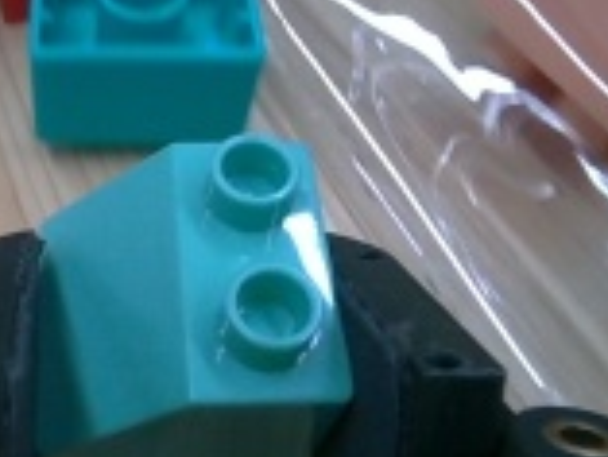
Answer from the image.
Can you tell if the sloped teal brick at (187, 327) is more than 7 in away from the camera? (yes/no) no
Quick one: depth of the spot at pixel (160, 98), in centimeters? about 11.7 cm
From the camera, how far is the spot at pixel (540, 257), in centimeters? about 13.4 cm
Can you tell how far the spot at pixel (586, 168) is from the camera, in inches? about 5.7 in
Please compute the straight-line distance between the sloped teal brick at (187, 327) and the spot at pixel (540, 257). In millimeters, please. about 75 mm
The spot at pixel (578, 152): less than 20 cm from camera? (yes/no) yes
